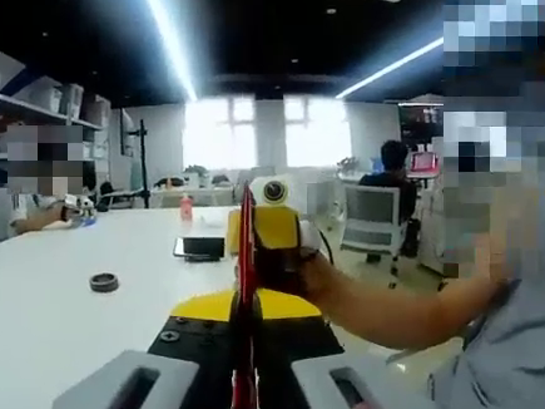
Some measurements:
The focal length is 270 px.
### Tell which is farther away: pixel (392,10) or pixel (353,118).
Pixel (353,118).

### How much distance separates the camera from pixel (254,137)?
About 523 centimeters.

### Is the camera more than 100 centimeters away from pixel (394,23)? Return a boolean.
True

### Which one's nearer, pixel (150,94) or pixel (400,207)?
Pixel (400,207).

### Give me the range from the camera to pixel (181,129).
About 498 centimeters.

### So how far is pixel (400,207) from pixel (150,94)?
About 468 centimeters.

